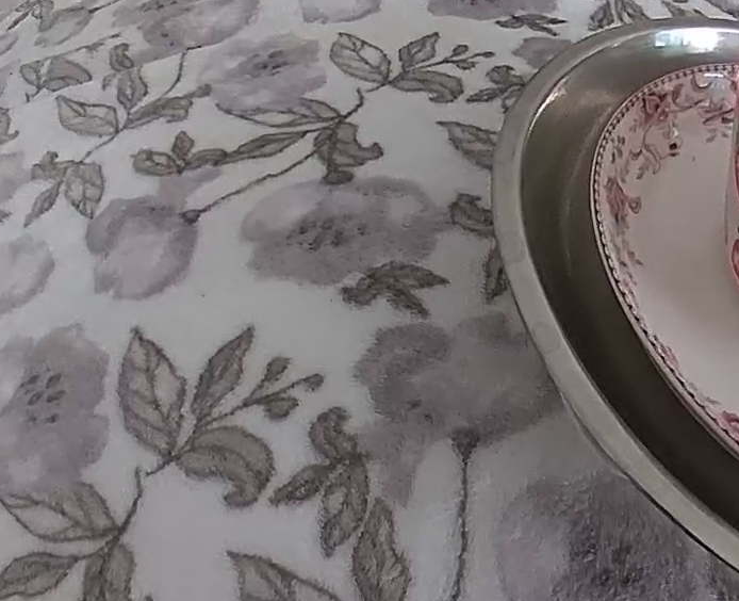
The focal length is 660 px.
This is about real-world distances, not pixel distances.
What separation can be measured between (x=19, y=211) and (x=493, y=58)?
0.240m

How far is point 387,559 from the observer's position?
17.5 cm

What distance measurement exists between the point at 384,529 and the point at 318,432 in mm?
38

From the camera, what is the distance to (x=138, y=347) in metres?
0.230

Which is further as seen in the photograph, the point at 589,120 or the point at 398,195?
the point at 398,195

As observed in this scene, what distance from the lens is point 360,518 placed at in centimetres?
18.4

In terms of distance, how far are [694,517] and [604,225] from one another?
8.2 centimetres

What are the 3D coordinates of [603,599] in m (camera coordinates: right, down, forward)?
(0.065, 0.082, 0.160)

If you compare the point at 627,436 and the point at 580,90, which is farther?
the point at 580,90

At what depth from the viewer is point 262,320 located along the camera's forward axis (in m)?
0.229

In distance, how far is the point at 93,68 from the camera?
348 mm

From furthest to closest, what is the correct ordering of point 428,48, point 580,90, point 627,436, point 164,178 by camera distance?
point 428,48 → point 164,178 → point 580,90 → point 627,436

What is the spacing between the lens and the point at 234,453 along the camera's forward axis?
201mm

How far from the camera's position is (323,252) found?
9.59 inches

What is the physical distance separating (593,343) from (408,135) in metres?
0.156

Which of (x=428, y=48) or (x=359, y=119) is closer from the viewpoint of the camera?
(x=359, y=119)

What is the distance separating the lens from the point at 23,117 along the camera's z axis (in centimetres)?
33.8

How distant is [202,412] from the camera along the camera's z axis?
21.1 cm

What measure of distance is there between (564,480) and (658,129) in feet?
0.400

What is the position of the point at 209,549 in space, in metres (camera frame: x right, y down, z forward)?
(-0.050, 0.073, 0.183)

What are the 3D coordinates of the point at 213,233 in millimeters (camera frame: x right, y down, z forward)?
(-62, -28, 257)

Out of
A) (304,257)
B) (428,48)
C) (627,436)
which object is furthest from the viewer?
(428,48)

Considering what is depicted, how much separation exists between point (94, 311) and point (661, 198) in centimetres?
21.0
